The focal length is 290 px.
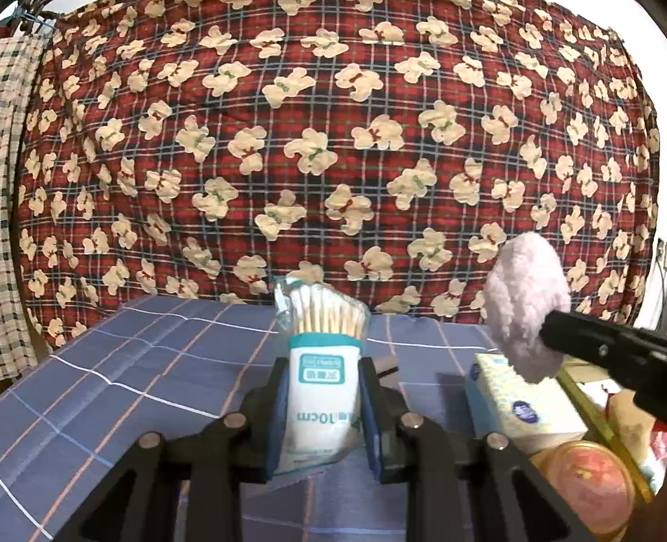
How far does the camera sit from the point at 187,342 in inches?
12.91

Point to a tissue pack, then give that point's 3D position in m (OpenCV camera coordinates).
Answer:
[518, 405], at (0.154, 0.105, 0.178)

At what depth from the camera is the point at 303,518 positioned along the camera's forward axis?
5.10 inches

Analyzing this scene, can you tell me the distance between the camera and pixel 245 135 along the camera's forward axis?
1.243ft

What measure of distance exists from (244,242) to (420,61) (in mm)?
413

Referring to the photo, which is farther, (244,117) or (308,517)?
(244,117)

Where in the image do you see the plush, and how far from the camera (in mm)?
(525, 307), 103 mm

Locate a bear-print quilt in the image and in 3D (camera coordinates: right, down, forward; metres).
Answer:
(332, 139), at (0.000, -0.190, 0.380)

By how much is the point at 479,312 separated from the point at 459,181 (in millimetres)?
242

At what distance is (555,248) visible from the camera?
44.0 centimetres

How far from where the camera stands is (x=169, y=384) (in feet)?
0.79

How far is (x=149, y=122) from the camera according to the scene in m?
0.37

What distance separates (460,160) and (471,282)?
8.19 inches

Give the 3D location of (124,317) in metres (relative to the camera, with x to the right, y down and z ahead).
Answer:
(-0.334, 0.067, 0.363)

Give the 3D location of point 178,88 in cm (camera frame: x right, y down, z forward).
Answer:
(-25.0, -31.0, 34.9)

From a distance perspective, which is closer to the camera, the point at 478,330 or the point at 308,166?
the point at 308,166

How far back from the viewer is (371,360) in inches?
4.42

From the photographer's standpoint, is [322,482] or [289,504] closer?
[289,504]

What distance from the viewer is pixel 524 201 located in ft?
1.34

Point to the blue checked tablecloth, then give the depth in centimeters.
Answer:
(122, 386), 21.7 centimeters

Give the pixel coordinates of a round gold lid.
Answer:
(588, 484)

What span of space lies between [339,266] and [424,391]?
0.23 m
